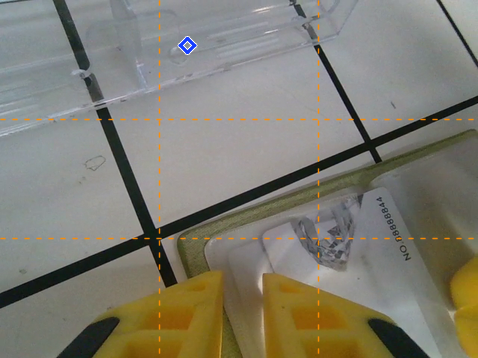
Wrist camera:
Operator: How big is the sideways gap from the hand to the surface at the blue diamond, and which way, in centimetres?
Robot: 2.2 cm to the left
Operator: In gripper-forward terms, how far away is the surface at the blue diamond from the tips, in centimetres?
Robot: approx. 6.1 cm
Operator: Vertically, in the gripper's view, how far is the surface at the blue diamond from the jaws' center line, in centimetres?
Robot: 6.9 cm up
